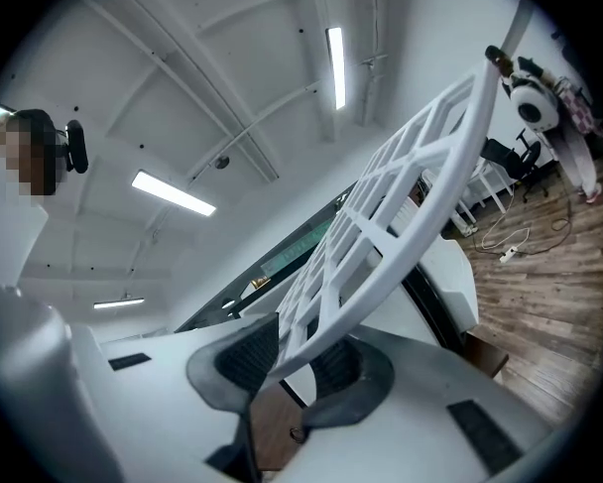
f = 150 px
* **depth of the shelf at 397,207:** 0.07 metres
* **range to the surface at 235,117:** 1.55 metres
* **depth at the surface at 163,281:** 3.19 metres
